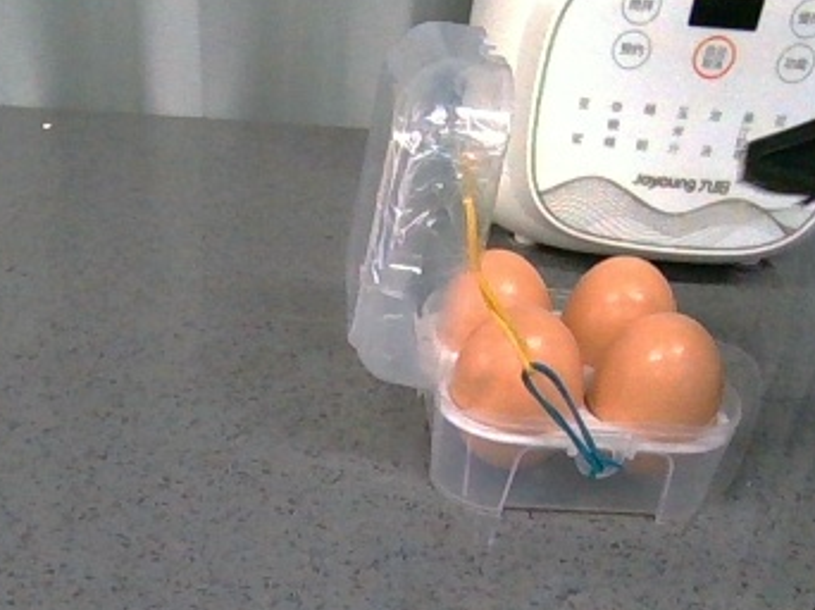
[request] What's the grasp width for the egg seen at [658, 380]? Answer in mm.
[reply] 39 millimetres
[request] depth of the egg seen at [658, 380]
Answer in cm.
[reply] 30.0 centimetres
